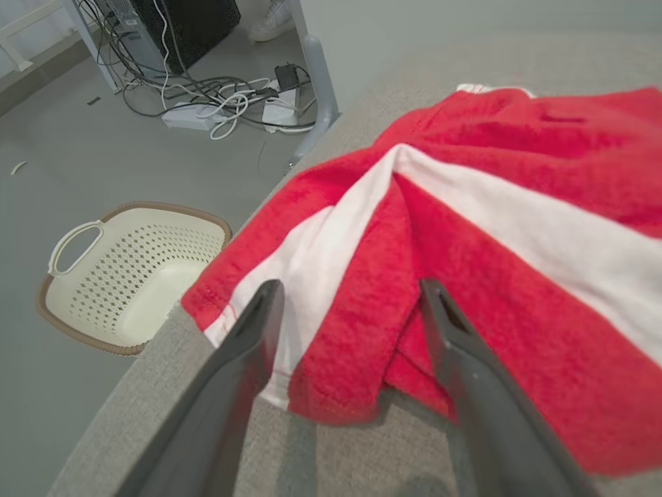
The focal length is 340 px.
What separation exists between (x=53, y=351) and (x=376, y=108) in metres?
0.697

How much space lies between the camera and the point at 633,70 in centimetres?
18.7

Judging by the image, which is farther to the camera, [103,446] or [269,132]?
[269,132]

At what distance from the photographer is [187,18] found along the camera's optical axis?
45.49 inches

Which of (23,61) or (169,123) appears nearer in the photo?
(169,123)

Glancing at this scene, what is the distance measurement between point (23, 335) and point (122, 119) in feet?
2.585

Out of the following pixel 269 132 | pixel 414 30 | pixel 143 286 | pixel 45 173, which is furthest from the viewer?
pixel 45 173

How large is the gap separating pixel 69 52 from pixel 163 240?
147.6 centimetres

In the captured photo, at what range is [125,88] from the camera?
1308 mm

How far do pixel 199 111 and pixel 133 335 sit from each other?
709mm

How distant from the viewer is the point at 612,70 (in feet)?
0.633

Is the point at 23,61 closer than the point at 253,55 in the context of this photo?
No

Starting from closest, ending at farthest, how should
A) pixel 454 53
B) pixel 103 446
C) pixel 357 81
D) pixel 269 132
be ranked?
pixel 103 446, pixel 454 53, pixel 357 81, pixel 269 132

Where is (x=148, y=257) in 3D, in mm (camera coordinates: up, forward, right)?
(-18, 647, -332)

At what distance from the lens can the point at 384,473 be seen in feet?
0.331

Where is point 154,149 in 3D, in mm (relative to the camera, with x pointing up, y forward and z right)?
(278, 1005, -494)

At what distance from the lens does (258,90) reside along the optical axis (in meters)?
1.019

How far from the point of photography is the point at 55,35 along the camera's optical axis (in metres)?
1.521

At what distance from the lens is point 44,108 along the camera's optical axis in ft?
4.626

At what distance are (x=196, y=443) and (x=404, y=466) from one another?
7.1 centimetres

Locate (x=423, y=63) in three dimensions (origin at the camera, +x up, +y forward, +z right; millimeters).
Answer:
(150, 274, 75)

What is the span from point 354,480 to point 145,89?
149.9cm

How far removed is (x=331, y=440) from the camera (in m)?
0.112
